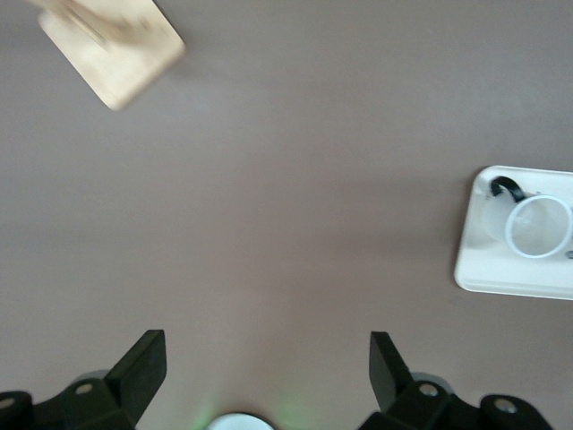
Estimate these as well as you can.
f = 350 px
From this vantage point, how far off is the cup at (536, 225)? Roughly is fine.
The camera is 57 centimeters from the cup at (536, 225).
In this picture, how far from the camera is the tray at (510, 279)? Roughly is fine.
About 61 centimeters.
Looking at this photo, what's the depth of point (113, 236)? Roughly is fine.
Somewhere near 61 centimeters.
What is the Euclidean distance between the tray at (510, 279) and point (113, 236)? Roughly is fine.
The distance is about 71 centimeters.
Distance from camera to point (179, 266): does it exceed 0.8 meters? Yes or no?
No.
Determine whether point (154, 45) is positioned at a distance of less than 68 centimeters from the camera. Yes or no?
Yes.
